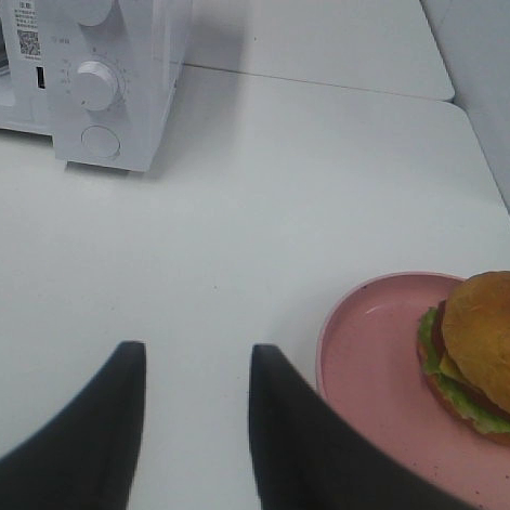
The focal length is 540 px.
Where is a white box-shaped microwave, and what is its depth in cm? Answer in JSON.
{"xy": [80, 73], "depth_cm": 43.2}
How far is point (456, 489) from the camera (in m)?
0.065
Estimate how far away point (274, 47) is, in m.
0.728
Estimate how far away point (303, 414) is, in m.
0.097
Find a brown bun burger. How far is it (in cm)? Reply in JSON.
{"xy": [482, 345], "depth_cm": 32.8}
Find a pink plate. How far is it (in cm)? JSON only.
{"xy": [371, 383], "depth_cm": 38.4}
